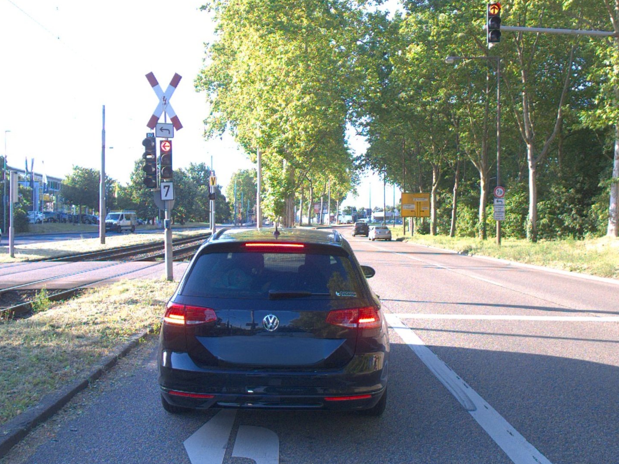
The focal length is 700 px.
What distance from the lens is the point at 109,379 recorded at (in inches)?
262

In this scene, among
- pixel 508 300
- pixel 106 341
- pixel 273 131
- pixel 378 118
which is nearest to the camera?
pixel 106 341

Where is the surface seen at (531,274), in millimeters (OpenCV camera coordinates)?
(7082, 1289, 22282)

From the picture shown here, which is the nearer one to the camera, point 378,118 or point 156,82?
point 156,82

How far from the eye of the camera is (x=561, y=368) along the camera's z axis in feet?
24.8

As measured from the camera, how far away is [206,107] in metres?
62.1

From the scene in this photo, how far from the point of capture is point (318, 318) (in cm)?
471

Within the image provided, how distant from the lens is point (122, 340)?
324 inches

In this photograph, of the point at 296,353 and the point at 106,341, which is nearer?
the point at 296,353

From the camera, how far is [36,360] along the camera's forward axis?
22.2ft

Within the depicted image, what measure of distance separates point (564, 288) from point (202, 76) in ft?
167

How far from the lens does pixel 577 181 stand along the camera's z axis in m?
50.8

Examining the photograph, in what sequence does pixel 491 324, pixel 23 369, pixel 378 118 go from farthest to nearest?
pixel 378 118, pixel 491 324, pixel 23 369

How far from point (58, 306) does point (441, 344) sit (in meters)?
6.81

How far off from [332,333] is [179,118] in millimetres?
11759

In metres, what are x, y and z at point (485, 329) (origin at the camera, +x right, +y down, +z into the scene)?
(2.60, 1.37, 10.34)

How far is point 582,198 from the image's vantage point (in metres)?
51.0

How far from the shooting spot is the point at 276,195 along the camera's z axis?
40.6 meters

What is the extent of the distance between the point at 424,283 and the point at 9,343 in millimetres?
12103

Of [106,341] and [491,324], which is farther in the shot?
[491,324]

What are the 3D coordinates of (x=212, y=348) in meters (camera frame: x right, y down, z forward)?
(-0.65, 0.74, 4.65)

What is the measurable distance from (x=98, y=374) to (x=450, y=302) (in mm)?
8654

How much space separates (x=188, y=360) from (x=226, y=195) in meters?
23.6
